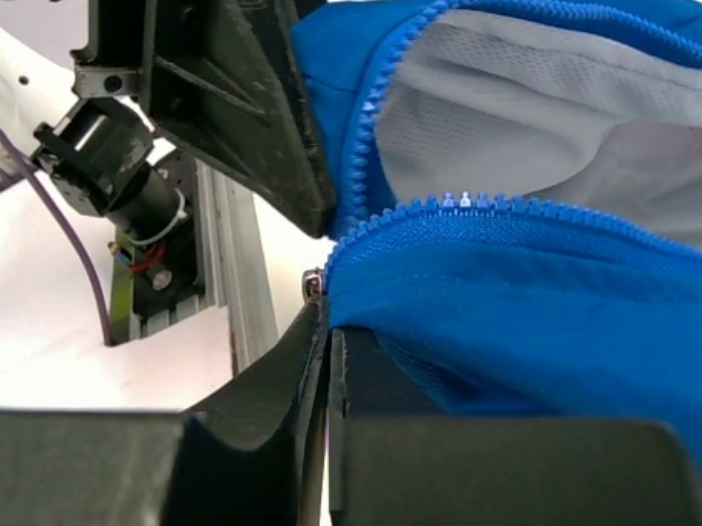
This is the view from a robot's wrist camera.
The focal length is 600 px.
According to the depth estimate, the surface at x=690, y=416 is 0.113 meters from the camera.
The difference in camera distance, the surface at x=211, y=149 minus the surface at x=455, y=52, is 0.027 meters.
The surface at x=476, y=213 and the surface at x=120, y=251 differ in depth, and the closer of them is the surface at x=476, y=213.
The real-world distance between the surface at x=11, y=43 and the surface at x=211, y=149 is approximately 0.344 meters.
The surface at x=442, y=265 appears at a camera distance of 0.124 meters.
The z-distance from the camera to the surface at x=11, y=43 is 0.441 meters.
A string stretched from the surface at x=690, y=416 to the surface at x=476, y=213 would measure 0.056 meters.
